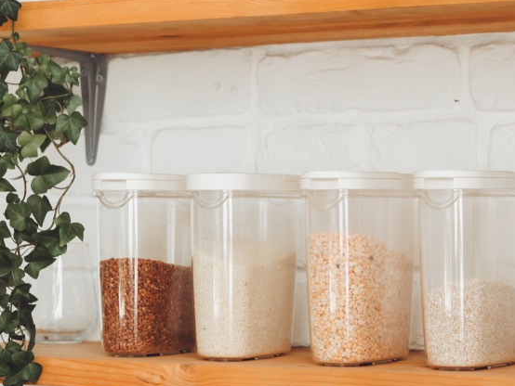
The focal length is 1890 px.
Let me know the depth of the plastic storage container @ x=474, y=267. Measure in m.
Around 1.811 metres.

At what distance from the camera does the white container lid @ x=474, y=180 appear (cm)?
Close to 180.7 centimetres.

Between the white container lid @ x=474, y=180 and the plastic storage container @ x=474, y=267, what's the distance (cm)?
Around 8.4 centimetres, point to point.

